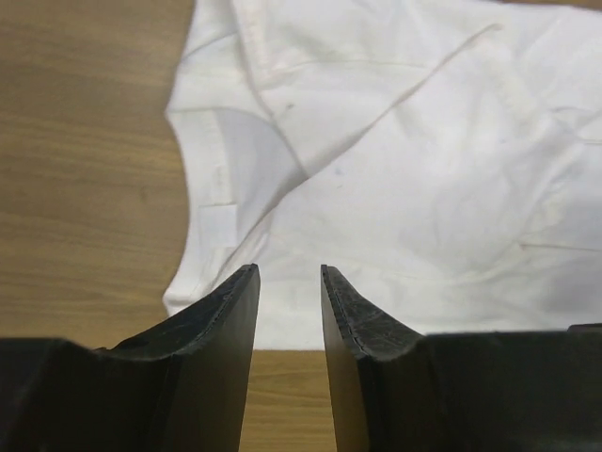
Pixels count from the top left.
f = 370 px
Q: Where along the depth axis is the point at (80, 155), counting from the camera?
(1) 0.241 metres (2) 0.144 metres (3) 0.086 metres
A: (1) 0.241 metres
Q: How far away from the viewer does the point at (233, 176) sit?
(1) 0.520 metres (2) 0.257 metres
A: (2) 0.257 metres
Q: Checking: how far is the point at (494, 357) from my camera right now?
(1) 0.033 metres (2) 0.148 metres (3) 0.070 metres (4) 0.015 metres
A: (1) 0.033 metres
